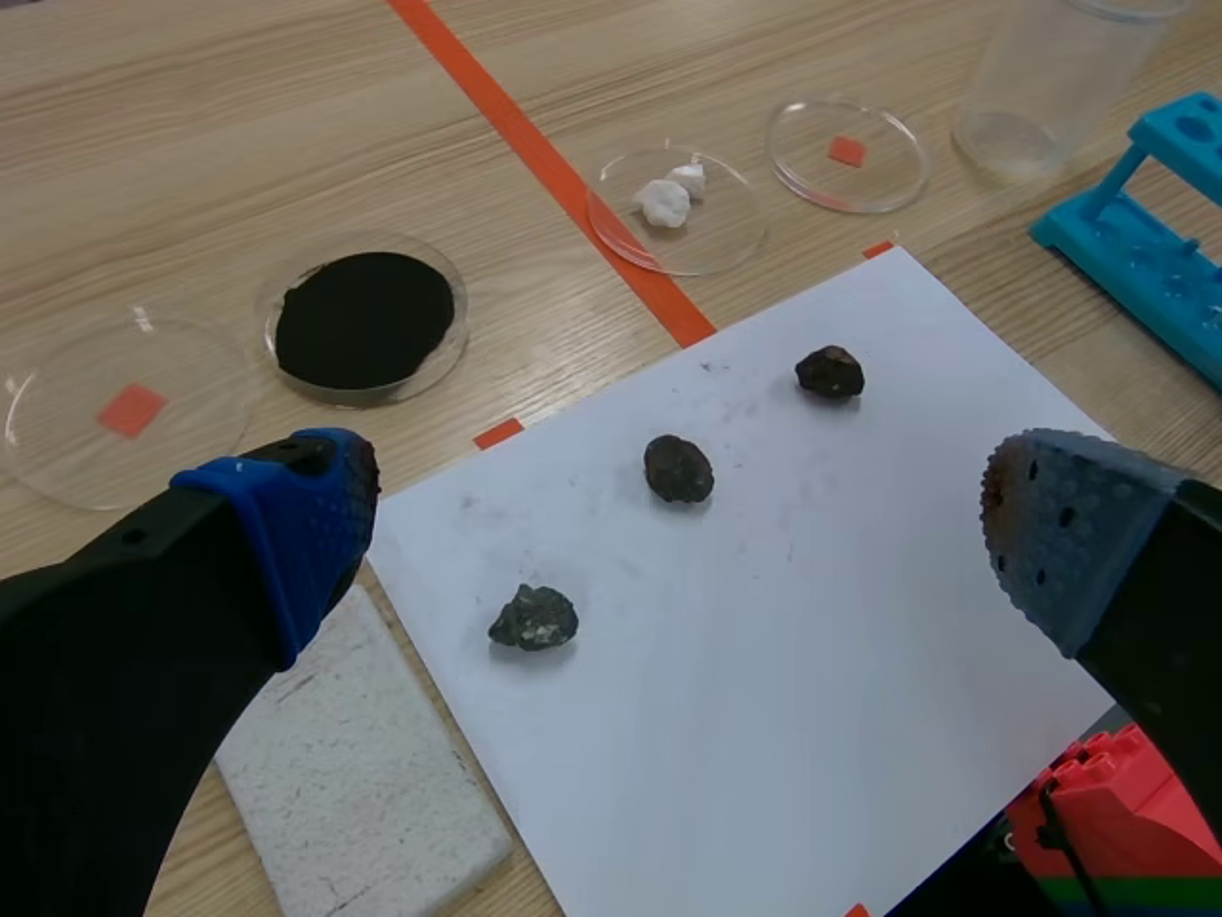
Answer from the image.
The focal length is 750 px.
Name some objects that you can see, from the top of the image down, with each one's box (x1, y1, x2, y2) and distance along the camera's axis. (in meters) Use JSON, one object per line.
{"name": "clear plastic cup", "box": [955, 0, 1191, 178], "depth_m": 0.372}
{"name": "blue test tube rack", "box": [1031, 92, 1222, 390], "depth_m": 0.366}
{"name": "clear petri dish", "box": [766, 97, 930, 214], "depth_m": 0.414}
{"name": "red toy brick", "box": [827, 136, 867, 168], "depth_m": 0.417}
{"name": "clear petri dish", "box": [588, 141, 766, 277], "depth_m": 0.375}
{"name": "white cotton ball", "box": [666, 162, 706, 201], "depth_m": 0.375}
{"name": "white cotton ball", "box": [632, 180, 691, 229], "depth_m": 0.363}
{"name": "clear petri dish", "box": [256, 231, 468, 407], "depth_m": 0.325}
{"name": "white paper sheet", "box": [370, 250, 1109, 917], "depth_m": 0.271}
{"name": "black powder", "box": [275, 252, 454, 390], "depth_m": 0.324}
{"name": "clear petri dish", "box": [4, 306, 252, 510], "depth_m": 0.293}
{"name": "dark rock", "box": [796, 346, 865, 399], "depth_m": 0.316}
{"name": "dark rock", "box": [643, 434, 714, 502], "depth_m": 0.285}
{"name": "dark rock", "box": [489, 585, 579, 651], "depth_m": 0.250}
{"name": "red toy brick", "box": [1006, 726, 1222, 879], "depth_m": 0.218}

